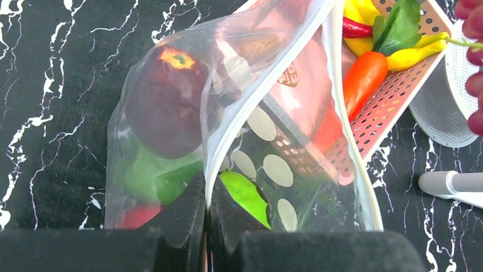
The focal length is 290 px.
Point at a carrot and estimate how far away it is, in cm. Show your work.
Pixel: (366, 74)
Opposite edges: (347, 73), (373, 92)
Size in the image = sqrt((373 - 347)**2 + (92 - 73)**2) = 32 px
True size ~ 4.2 cm
Depth = focal length * true size / size in the image = 290 * 4.2 / 32 = 38.1 cm
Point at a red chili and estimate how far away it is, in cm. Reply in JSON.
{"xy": [355, 30], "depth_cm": 38.4}
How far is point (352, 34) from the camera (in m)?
0.389
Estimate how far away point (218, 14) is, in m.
0.373
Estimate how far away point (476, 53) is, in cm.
18.2
